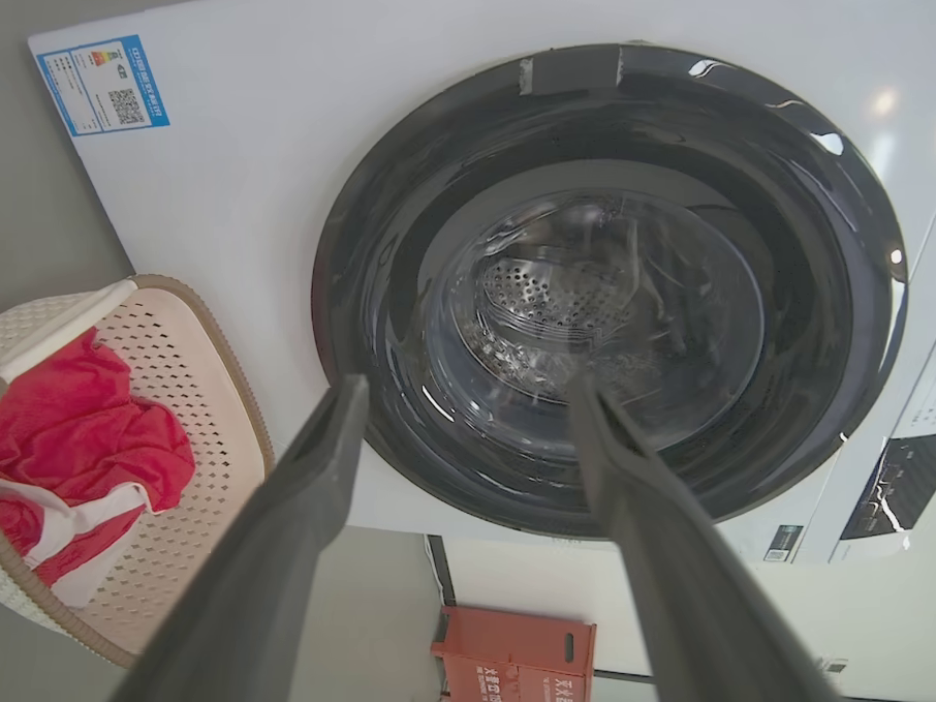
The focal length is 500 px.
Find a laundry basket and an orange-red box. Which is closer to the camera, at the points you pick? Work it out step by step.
Laundry basket: at (151, 317), depth: about 46.1 cm
Orange-red box: at (519, 659), depth: about 158.8 cm
Compare the depths: 46.1 < 158.8
Closer: laundry basket
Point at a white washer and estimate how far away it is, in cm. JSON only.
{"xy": [913, 47], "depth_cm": 31.5}
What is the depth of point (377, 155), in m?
0.383
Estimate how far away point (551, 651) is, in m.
1.604
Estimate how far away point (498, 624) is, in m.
1.671
